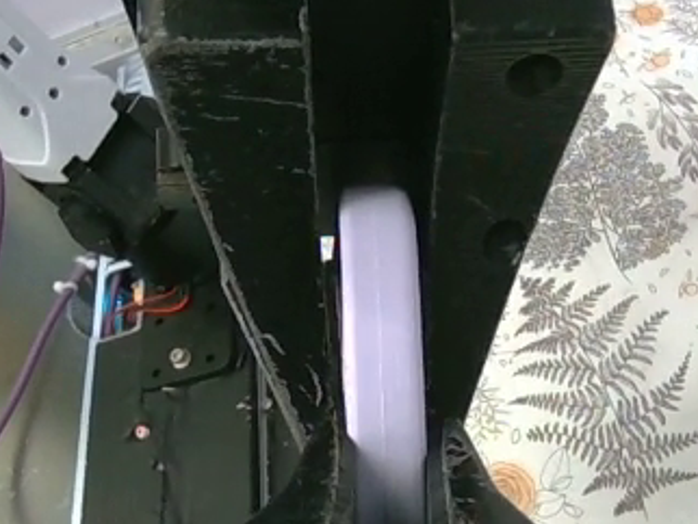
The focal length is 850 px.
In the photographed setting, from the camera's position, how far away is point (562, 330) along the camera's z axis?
0.484 metres

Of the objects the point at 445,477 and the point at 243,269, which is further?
the point at 243,269

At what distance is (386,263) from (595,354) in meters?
0.363

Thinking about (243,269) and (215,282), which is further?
(215,282)

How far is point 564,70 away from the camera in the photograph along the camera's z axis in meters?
0.115

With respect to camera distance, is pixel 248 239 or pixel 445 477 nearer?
pixel 445 477

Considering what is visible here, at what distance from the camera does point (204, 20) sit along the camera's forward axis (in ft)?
0.356

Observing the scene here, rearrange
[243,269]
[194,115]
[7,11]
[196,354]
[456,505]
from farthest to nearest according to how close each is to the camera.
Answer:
[196,354], [7,11], [243,269], [194,115], [456,505]

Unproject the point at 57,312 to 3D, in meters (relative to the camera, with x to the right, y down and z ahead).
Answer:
(-0.215, 0.039, 0.640)

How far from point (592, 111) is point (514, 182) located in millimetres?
457

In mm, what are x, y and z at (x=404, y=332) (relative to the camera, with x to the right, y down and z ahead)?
(9, 11, 131)

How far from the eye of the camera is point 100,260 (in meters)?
0.663

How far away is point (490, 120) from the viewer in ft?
0.401

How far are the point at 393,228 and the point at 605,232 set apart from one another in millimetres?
399

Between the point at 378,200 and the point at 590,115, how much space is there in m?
0.453

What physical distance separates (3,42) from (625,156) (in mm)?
360

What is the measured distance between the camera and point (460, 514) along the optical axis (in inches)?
3.73

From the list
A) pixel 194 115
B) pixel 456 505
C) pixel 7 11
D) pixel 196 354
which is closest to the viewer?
pixel 456 505

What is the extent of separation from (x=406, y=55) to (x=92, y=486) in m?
0.488

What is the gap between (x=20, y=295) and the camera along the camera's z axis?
67.4 cm

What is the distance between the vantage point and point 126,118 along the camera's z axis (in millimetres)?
504

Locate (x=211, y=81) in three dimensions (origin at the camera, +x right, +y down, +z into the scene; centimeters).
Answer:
(-1.8, -2.3, 11.3)

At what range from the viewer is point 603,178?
52.9 centimetres
